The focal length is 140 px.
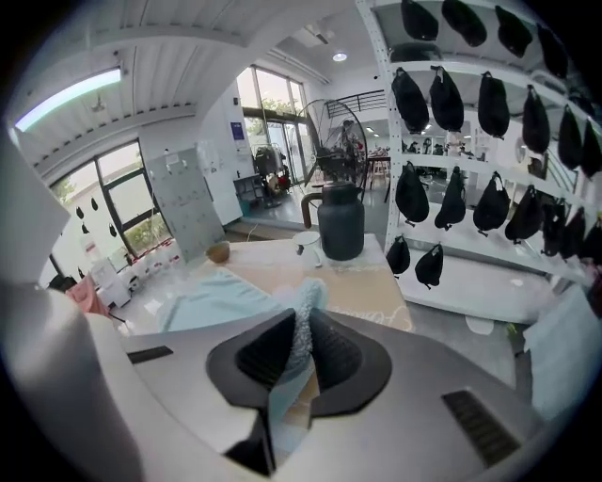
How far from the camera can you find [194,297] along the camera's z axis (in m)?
0.367

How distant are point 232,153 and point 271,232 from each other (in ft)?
7.622

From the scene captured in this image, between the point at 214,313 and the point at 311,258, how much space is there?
0.995ft

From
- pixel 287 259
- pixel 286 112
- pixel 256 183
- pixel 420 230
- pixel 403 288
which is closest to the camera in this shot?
pixel 287 259

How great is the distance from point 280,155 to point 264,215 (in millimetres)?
2162

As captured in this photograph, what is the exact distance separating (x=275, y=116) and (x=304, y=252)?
5244 millimetres

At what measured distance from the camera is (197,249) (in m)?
2.292

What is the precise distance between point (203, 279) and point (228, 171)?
113.53 inches

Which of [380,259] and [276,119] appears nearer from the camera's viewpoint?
[380,259]

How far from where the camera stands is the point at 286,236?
6.162ft

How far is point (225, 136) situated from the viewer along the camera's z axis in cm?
254.3

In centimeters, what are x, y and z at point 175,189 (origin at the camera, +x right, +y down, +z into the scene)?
(-217.0, -82.6, 183.6)

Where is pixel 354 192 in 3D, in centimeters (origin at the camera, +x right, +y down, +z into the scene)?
(13.1, -12.0, 34.8)

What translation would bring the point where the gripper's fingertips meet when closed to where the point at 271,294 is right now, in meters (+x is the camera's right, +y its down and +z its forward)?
(-0.078, 0.093, 0.246)

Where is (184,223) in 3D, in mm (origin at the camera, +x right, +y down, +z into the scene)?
(-2100, -264, 2063)

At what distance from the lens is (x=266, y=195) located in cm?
371.1

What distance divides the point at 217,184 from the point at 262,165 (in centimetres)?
137.6

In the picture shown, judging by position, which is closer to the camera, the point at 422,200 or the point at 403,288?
the point at 422,200

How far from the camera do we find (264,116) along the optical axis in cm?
339.7

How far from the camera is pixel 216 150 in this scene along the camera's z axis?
244.2 cm

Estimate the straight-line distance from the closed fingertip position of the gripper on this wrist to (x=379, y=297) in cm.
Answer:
26.3

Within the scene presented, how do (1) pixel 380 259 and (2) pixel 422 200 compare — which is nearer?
(1) pixel 380 259

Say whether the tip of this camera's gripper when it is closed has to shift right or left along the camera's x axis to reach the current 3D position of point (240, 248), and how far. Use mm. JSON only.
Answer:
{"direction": "left", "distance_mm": 284}

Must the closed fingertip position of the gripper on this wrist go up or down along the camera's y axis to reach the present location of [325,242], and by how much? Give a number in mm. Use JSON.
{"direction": "up", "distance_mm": 42}

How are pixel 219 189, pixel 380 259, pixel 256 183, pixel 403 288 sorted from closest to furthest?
pixel 380 259
pixel 403 288
pixel 219 189
pixel 256 183

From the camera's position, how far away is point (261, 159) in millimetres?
3271

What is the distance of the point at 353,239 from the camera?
381mm
